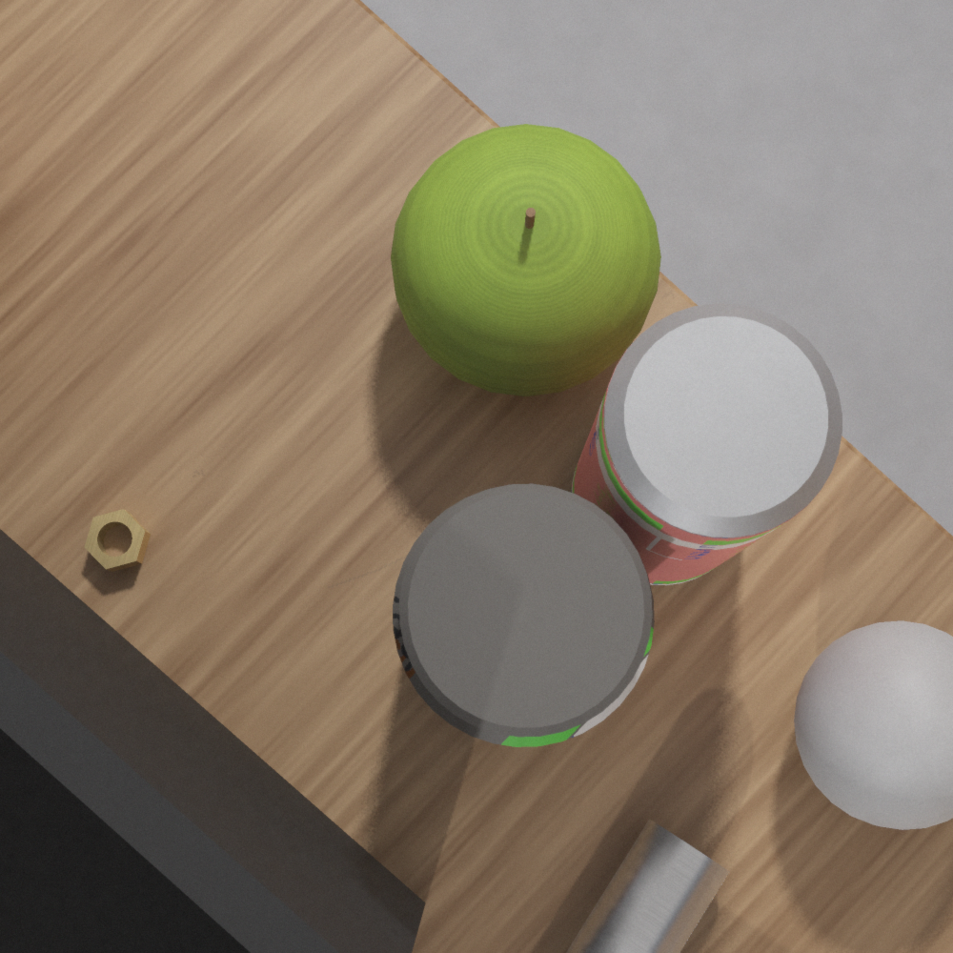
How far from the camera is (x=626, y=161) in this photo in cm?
129.4

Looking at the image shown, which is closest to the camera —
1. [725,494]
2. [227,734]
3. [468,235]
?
[725,494]

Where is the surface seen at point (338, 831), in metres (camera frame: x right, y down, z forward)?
(-0.039, 0.102, 0.462)

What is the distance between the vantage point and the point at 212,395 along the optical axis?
19.35 inches

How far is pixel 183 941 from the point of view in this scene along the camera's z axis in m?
0.464

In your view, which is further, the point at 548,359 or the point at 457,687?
the point at 548,359

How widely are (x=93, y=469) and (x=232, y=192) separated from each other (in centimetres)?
9.6

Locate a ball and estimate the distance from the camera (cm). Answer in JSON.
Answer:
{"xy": [882, 724], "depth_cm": 42.2}

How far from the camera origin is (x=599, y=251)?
0.429 m

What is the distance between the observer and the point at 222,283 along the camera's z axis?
0.497 m

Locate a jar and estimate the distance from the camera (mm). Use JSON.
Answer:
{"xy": [523, 615], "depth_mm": 355}

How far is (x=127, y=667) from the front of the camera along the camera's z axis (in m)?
0.428

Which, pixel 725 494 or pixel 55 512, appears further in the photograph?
pixel 55 512

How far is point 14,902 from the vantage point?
46.6 centimetres

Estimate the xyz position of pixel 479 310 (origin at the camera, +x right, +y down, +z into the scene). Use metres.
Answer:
(0.001, -0.044, 0.430)

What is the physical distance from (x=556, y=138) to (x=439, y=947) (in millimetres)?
233

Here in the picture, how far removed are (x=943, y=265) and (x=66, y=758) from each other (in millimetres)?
1095

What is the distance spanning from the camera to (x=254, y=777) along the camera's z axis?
0.428m

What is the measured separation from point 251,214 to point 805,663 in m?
0.218
